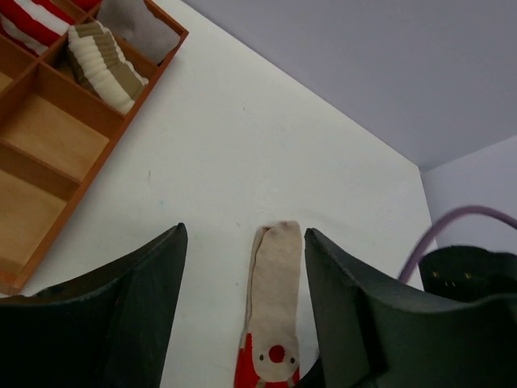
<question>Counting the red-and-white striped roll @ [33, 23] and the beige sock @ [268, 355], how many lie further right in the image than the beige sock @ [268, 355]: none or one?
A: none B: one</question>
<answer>A</answer>
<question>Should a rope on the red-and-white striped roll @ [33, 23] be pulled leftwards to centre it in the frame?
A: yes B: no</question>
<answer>B</answer>
